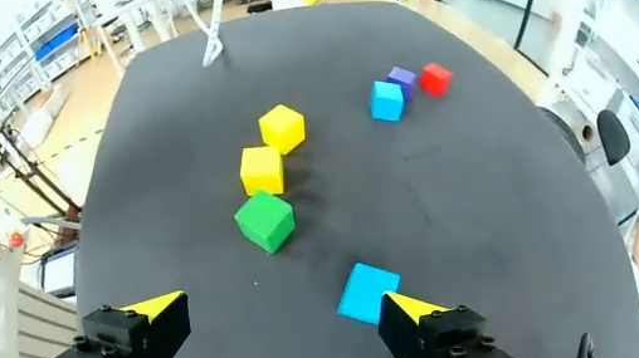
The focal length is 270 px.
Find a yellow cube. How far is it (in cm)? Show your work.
Pixel: (281, 123)
Opposite edges: (269, 112), (296, 145)
Size in the image = √((296 − 269)² + (145 − 112)²) = 43 px
Real size ≈ 4.0 cm
Distance = focal length × real size ÷ size in the image = 270 × 4.0 ÷ 43 = 25.1 cm
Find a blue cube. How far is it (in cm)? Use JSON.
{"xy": [367, 282], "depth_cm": 15.1}
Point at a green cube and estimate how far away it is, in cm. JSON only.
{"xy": [264, 219], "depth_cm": 18.0}
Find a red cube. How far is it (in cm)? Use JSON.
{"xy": [434, 81], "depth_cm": 27.4}
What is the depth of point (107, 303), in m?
0.180
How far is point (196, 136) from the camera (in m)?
0.275
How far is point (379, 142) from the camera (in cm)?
25.0
